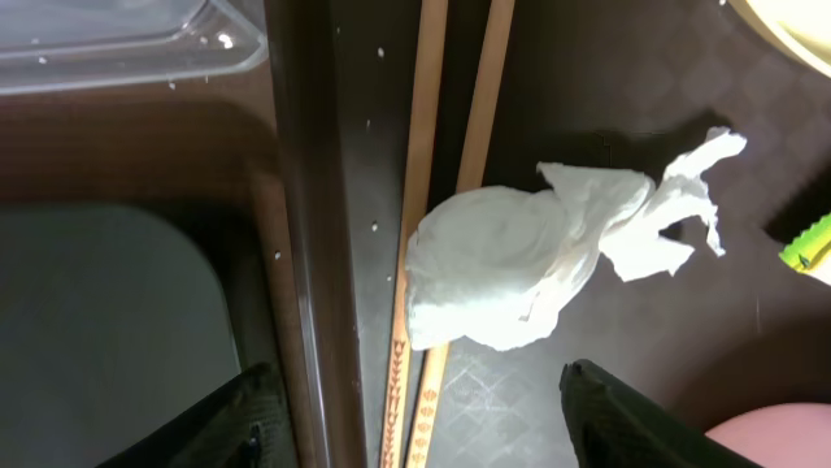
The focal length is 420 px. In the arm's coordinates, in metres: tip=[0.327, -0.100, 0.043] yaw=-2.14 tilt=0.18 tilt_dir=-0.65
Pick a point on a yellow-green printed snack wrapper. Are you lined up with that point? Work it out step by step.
Yellow-green printed snack wrapper: at (806, 258)
Spot straight below the gripper: (414, 341)
Gap right in the image ≈ 0.121 m
Gap up in the image ≈ 0.018 m
Image right, in the arm's axes = (cos(yaw), sin(yaw)) = (cos(-2.14), sin(-2.14)) = (-0.539, -0.842)
Image up, in the arm's axes = (-sin(yaw), cos(yaw)) = (0.842, -0.539)
Move = gap right × image right + gap up × image up = 0.121 × (-0.539, -0.842) + 0.018 × (0.842, -0.539) = (-0.050, -0.112) m
New position = tip + move = (0.327, -0.100) + (-0.050, -0.112) = (0.277, -0.212) m
Distance to move = √((-0.050)² + (-0.112)²) = 0.123 m
Lined up (within 0.02 m)? 0.123 ≥ 0.02, so no
